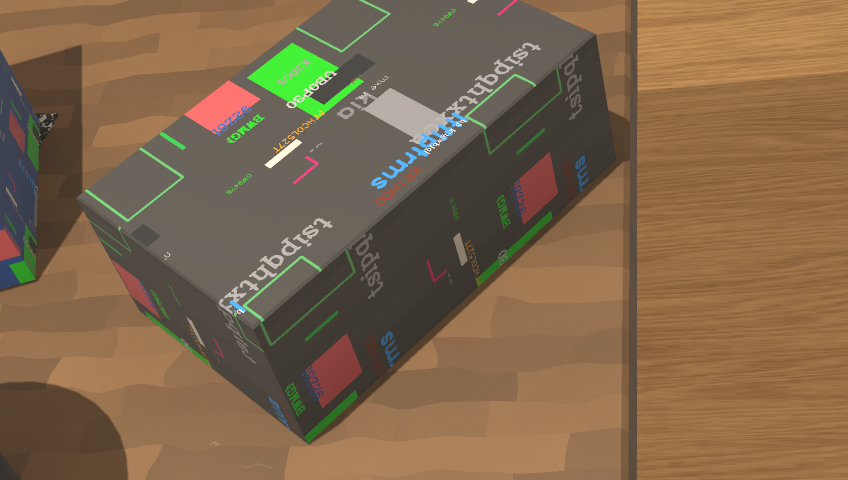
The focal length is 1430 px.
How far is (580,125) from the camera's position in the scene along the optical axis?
48.7 cm

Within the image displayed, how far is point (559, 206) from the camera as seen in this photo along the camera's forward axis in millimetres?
499

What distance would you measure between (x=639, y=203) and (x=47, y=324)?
1.043 metres

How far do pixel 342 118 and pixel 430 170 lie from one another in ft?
0.140

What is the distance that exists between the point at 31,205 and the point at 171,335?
3.80 inches

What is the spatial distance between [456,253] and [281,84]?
0.084 m

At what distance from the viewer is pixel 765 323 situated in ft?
4.448

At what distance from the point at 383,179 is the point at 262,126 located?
54 millimetres

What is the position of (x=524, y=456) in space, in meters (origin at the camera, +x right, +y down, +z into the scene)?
(0.031, 0.066, 0.436)

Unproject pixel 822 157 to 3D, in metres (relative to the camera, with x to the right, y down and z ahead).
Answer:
(0.414, -0.086, 1.483)

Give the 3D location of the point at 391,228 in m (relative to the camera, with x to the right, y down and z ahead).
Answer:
(-0.010, -0.004, 0.439)

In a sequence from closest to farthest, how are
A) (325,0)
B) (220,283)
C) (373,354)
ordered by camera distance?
(220,283) → (373,354) → (325,0)

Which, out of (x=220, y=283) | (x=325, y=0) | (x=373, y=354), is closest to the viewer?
(x=220, y=283)

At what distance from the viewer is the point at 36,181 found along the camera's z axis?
22.45 inches

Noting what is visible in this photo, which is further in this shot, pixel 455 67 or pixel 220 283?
pixel 455 67

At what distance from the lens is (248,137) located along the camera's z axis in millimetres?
471

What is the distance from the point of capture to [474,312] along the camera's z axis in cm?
47.9

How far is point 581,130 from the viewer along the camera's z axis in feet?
1.603

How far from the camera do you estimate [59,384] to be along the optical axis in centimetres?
49.8

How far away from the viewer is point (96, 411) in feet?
1.593

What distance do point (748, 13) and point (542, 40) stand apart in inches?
49.21

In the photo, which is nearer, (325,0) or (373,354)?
(373,354)
